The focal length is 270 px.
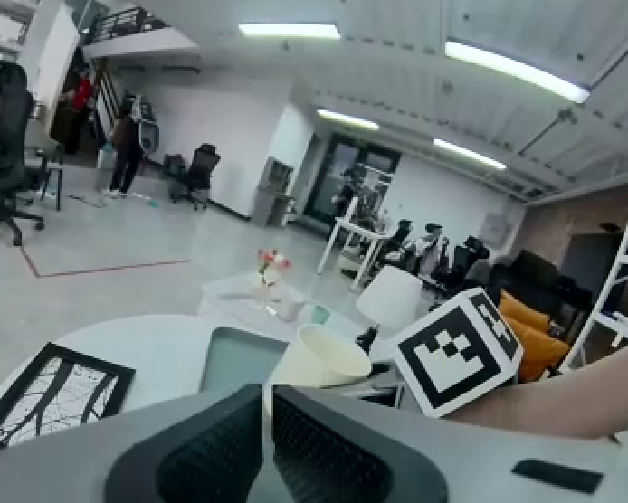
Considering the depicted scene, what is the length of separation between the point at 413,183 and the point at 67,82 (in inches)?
258.84

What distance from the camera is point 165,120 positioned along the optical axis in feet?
15.70

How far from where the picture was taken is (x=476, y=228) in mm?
5025

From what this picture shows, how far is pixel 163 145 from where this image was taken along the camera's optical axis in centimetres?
488.0

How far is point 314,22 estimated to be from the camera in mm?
2143

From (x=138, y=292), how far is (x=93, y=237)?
847 mm

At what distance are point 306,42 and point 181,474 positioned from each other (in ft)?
13.74

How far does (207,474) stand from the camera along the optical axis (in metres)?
0.06

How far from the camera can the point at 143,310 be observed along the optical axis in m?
1.35

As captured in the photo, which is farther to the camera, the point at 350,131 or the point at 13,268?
the point at 350,131

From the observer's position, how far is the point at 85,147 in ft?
11.95

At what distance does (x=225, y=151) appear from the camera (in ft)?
15.37

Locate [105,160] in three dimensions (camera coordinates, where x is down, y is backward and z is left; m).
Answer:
(-1.302, -3.016, 2.847)

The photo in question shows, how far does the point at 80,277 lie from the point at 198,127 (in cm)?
437.1

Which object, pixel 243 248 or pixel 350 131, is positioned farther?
pixel 350 131

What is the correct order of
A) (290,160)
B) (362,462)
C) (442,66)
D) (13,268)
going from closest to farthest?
1. (362,462)
2. (13,268)
3. (442,66)
4. (290,160)

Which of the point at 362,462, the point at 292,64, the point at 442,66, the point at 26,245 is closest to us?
the point at 362,462

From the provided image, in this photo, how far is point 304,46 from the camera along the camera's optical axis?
10.637 feet

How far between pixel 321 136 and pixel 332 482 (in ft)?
18.66

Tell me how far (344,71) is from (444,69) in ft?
5.03

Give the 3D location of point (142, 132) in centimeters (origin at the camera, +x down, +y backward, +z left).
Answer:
(-155.5, -290.8, 216.3)

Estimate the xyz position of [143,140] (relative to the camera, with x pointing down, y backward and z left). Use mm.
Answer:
(-1471, -2957, 2159)

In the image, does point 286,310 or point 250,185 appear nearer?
point 286,310
